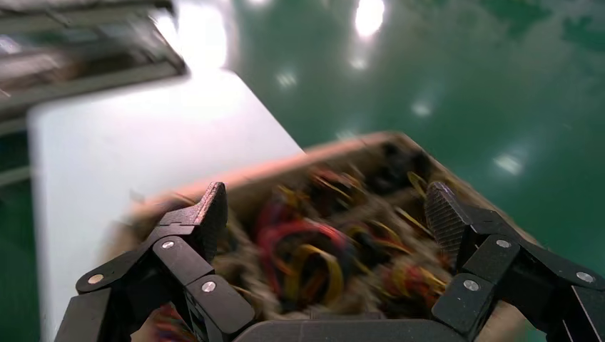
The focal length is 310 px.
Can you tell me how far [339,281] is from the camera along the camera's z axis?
30.5 centimetres

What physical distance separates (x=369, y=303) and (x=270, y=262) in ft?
0.357

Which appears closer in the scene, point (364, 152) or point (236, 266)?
point (236, 266)

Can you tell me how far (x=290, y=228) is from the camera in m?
0.350

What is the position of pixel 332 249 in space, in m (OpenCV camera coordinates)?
(0.028, 0.077, 0.320)

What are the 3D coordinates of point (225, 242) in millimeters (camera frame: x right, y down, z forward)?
(-90, 78, 354)

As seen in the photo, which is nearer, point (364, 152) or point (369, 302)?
point (369, 302)

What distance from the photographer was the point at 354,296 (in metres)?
0.314

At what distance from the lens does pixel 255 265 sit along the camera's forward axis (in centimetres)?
32.7

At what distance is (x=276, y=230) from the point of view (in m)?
0.349

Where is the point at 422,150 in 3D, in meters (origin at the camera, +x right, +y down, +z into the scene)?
(0.164, -0.033, 0.434)

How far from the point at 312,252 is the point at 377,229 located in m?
0.102

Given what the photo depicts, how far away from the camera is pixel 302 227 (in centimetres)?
34.8

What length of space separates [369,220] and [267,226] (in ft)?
0.427

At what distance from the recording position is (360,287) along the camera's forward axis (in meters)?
0.318

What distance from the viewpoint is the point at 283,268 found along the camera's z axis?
332 millimetres

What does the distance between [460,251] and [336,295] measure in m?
0.213

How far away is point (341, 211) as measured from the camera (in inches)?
15.54

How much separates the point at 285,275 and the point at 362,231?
0.110m

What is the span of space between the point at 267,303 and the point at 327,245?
83 millimetres
